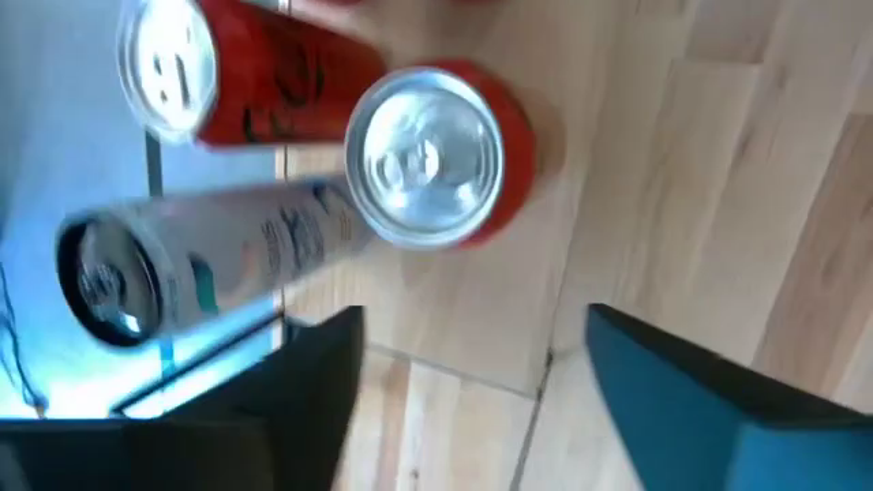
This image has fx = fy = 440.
If a crop box centered on the canned beverage at x=168, y=259 were slid until it was centered on the can at x=441, y=141, would it slide left or right?
right
To close the gap between the can at x=441, y=141 and the canned beverage at x=168, y=259 by moving only the canned beverage at x=168, y=259, which way should the arm slide it in the image, right or left?
right
